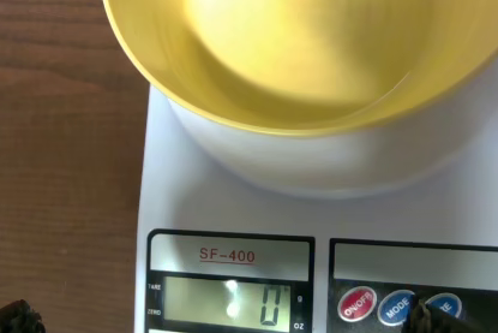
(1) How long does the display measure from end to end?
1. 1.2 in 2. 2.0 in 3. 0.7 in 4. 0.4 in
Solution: 2.
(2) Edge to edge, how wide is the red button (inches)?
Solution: 0.5 in
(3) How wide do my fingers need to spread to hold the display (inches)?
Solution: 0.7 in
